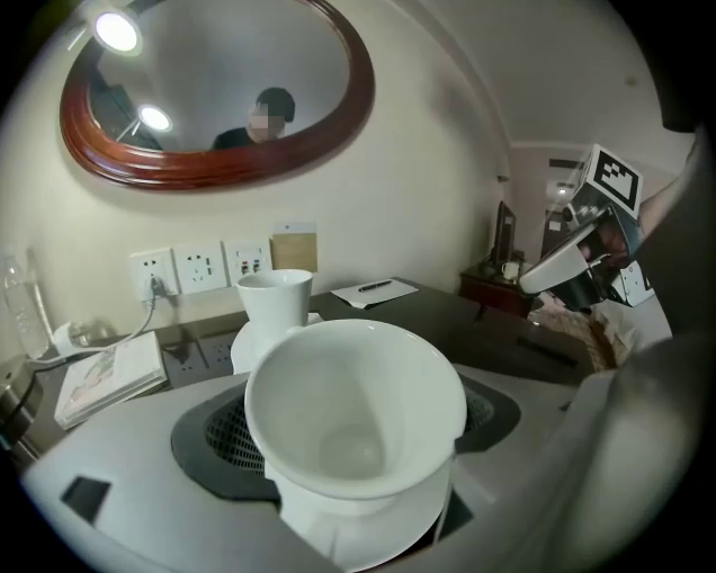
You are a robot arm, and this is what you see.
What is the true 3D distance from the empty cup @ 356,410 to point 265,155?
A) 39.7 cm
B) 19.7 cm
A

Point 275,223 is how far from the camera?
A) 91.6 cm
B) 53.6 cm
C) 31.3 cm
C

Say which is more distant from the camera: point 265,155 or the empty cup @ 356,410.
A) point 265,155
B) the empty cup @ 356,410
A

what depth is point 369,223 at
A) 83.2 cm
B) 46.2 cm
B

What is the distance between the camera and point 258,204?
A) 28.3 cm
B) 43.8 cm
A

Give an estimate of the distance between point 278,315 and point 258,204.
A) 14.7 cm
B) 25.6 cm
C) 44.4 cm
B

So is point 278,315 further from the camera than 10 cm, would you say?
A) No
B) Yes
B

